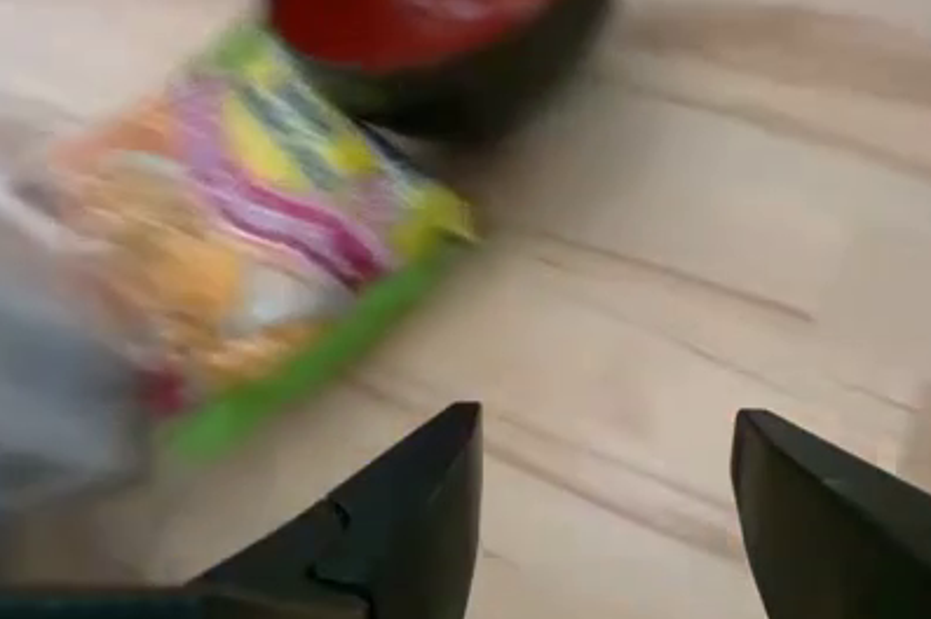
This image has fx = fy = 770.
> Would a 20 centimeters slot accommodate the ramen packet located at column 270, row 235 widthwise?
Yes.
> Tell me how far into the scene the ramen packet located at column 270, row 235 sits, measured from the camera.
23.1 centimeters.
